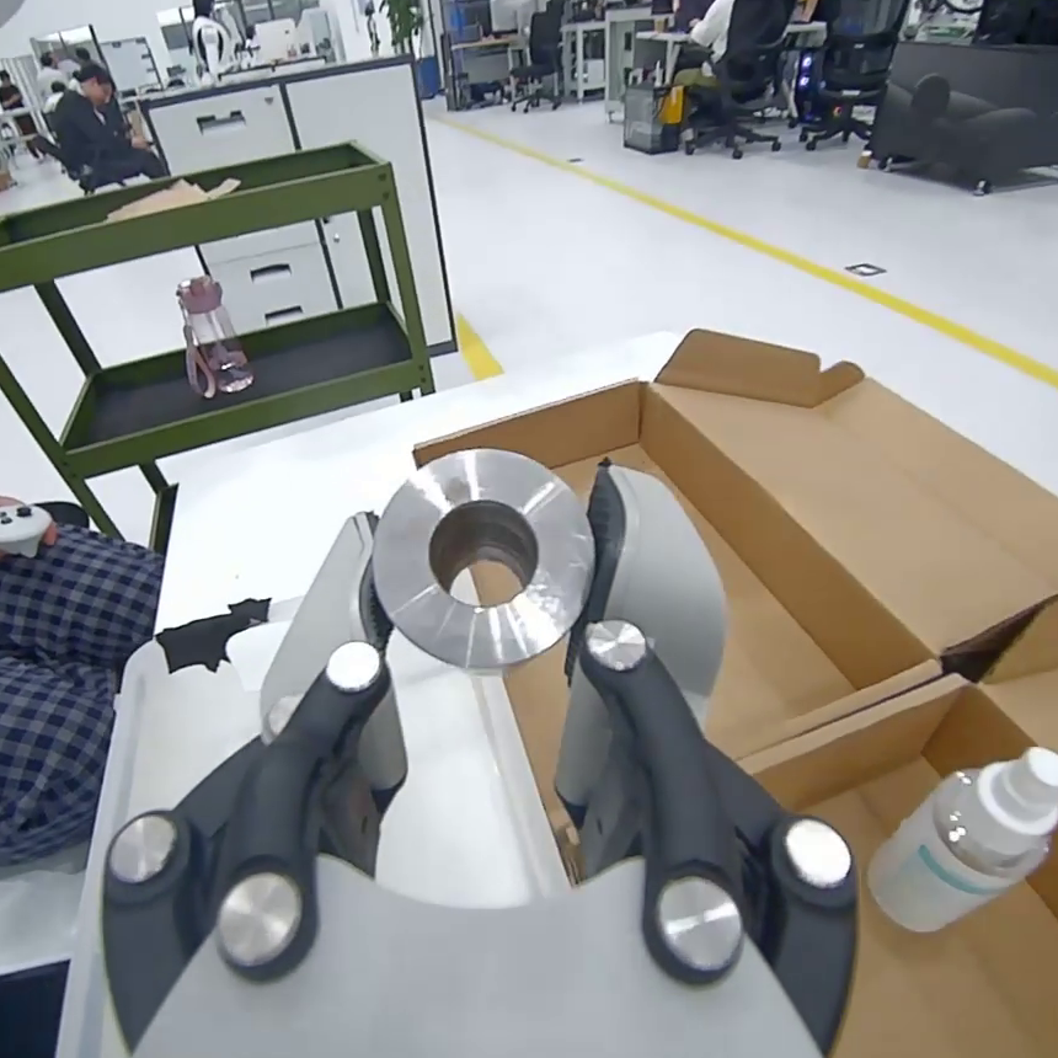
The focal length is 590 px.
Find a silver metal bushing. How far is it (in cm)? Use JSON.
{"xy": [458, 497], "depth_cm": 11.0}
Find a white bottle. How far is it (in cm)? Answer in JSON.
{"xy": [983, 831], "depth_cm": 19.2}
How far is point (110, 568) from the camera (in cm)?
64.8
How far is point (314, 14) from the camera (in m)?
4.999
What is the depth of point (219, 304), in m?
1.105
